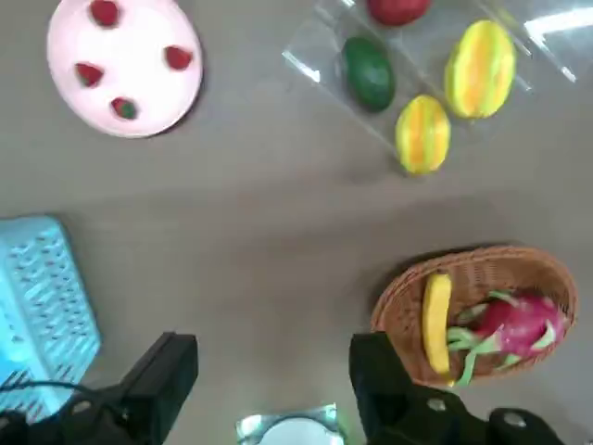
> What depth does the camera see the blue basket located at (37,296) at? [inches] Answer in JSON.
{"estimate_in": 18.5}
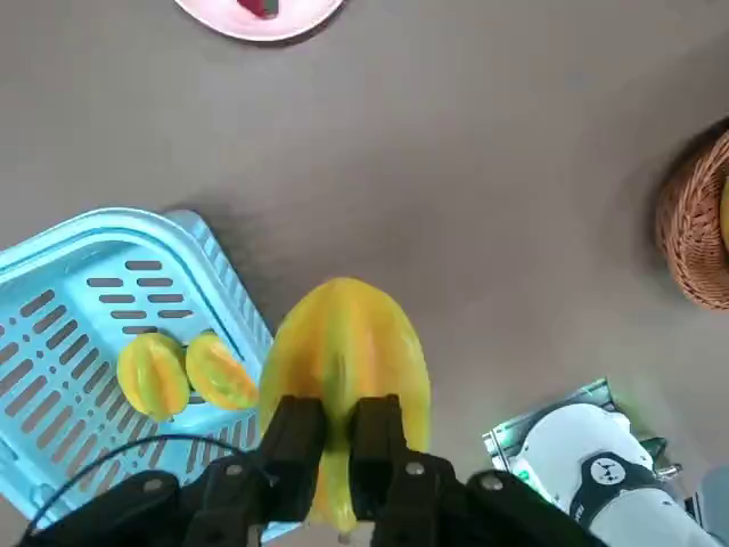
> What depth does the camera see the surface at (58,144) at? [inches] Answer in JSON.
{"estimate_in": 16.7}
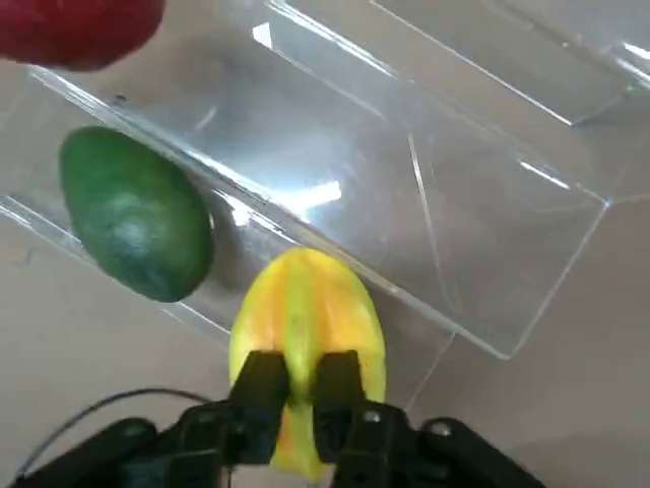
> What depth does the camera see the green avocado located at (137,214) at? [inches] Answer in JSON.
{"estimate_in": 6.6}
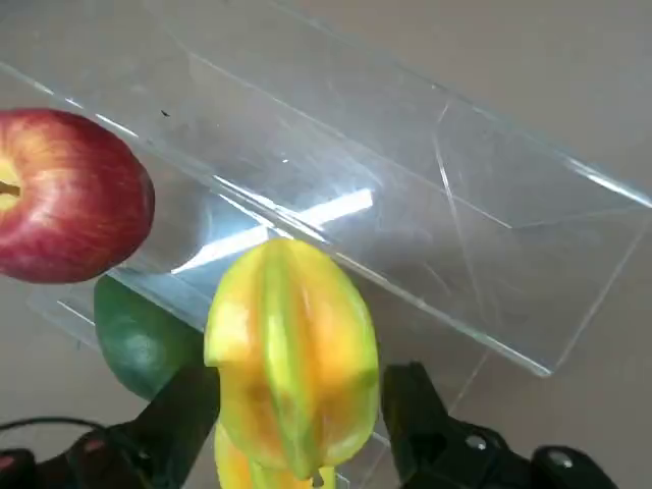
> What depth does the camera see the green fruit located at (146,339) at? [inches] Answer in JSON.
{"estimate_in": 9.1}
